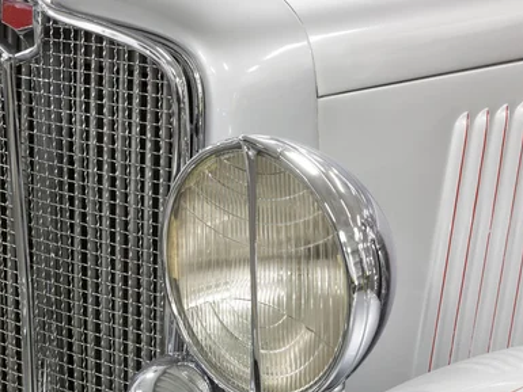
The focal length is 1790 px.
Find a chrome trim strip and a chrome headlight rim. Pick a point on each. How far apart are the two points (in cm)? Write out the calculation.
Chrome trim strip: at (22, 276), depth ≈ 211.8 cm
Chrome headlight rim: at (353, 251), depth ≈ 166.7 cm
Difference across the image ≈ 34.4 cm
Depth difference = 211.8 - 166.7 = 45.1 cm
Distance = √(difference across the image² + depth difference²) = √(34.4² + 45.1²) = 56.7 cm
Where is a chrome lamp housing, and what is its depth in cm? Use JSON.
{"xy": [276, 269], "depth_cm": 173.7}
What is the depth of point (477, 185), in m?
2.085
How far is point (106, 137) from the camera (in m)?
1.975
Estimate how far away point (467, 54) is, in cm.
204.1
